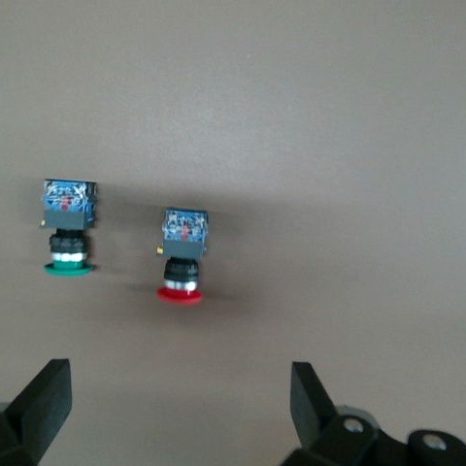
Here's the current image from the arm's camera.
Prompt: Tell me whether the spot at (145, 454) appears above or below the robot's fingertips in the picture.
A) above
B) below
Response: B) below

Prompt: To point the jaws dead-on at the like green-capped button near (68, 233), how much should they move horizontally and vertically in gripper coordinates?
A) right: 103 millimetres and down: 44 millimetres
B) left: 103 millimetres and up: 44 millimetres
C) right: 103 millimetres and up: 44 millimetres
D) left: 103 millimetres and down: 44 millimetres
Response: B) left: 103 millimetres and up: 44 millimetres

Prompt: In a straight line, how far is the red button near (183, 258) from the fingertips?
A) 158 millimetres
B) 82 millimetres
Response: A) 158 millimetres

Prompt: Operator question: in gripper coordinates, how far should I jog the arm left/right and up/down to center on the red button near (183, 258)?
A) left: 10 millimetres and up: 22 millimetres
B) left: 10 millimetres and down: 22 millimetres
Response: A) left: 10 millimetres and up: 22 millimetres

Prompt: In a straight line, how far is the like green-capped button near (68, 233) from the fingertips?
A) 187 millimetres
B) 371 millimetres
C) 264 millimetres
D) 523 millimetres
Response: A) 187 millimetres

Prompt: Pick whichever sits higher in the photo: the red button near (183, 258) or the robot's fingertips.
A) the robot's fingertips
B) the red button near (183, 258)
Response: B) the red button near (183, 258)

